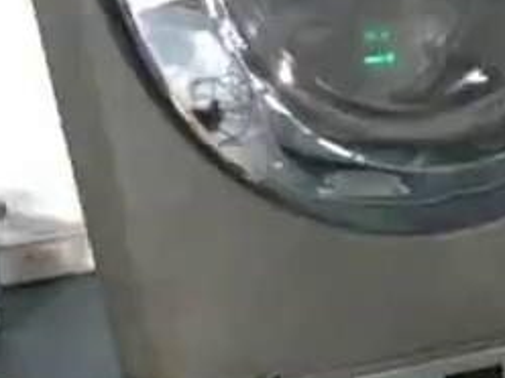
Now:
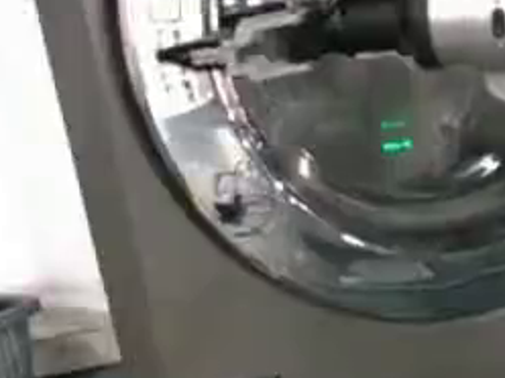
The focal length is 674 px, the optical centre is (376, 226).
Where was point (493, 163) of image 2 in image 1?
[481, 78]
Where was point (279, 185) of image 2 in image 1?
[260, 88]
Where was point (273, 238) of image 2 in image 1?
[251, 147]
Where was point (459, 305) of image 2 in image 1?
[436, 222]
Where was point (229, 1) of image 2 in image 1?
out of view
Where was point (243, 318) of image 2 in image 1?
[218, 225]
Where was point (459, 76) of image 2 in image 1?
out of view
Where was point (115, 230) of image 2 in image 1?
[87, 129]
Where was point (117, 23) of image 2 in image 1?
out of view
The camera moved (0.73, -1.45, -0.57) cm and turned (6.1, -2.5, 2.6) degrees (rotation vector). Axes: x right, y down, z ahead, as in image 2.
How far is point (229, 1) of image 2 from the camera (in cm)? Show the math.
In image 1: out of view, so can't triangulate
Estimated depth: about 57.2 cm
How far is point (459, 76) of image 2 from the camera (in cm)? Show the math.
In image 1: out of view, so can't triangulate
Estimated depth: about 65.0 cm
